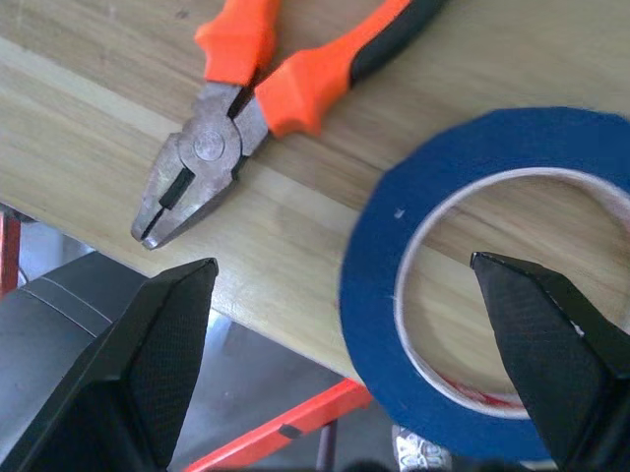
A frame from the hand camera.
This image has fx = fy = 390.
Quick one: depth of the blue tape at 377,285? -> 5.4 inches
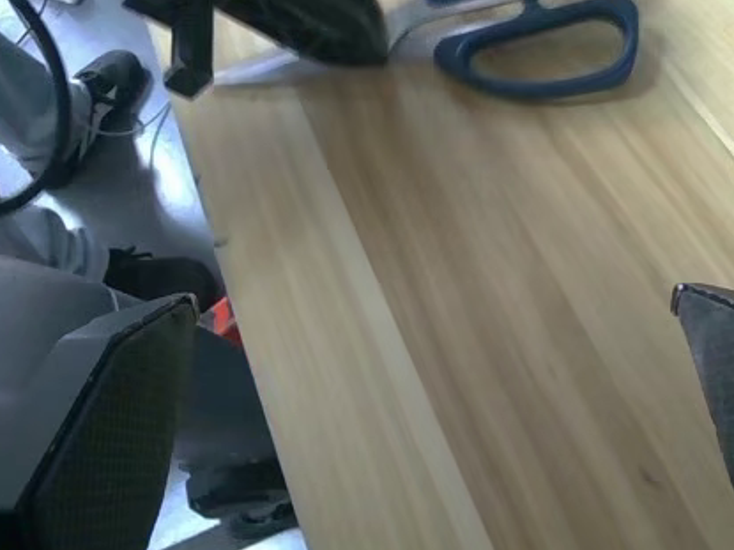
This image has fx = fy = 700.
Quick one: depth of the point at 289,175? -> 11.1 inches
